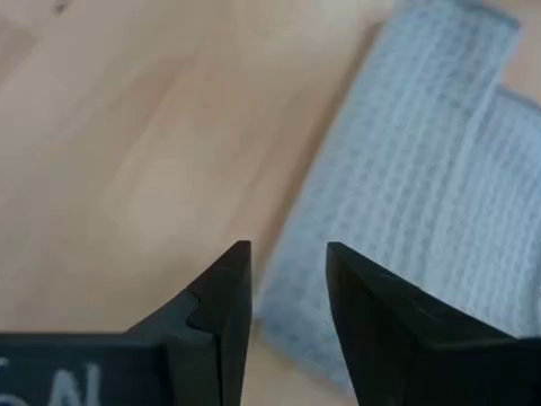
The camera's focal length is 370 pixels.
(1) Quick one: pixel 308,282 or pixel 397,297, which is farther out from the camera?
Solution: pixel 308,282
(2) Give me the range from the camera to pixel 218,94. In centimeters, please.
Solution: about 16 centimetres
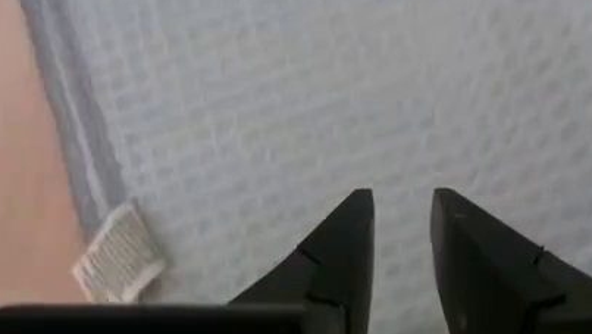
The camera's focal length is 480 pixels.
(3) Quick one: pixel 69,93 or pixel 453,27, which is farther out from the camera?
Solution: pixel 69,93
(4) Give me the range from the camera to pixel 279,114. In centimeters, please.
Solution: about 16 centimetres
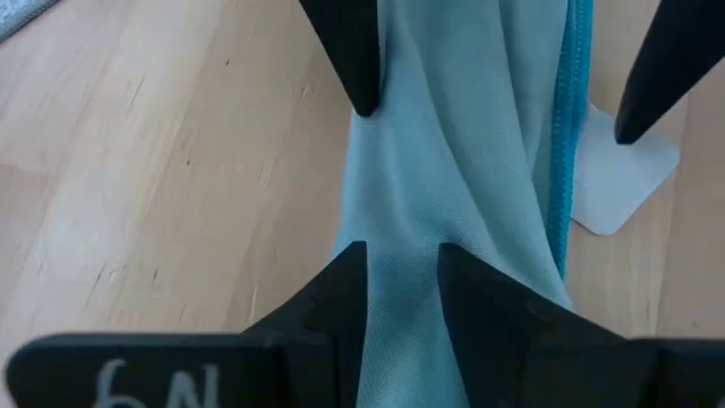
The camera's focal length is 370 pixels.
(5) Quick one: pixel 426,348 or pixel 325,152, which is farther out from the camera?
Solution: pixel 325,152
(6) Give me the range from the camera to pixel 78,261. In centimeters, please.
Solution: about 16 centimetres
